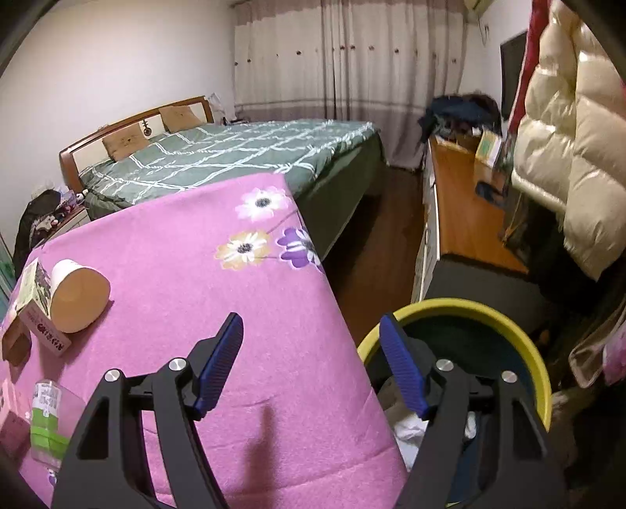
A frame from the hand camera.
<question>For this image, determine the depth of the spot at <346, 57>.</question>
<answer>207.4 cm</answer>
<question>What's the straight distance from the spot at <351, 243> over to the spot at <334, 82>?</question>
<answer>213.7 cm</answer>
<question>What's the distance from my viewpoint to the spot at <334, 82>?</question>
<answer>232.5 cm</answer>
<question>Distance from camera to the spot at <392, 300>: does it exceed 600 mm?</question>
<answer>yes</answer>
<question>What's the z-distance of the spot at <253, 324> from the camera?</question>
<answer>17.9 cm</answer>
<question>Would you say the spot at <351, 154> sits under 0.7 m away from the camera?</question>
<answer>no</answer>
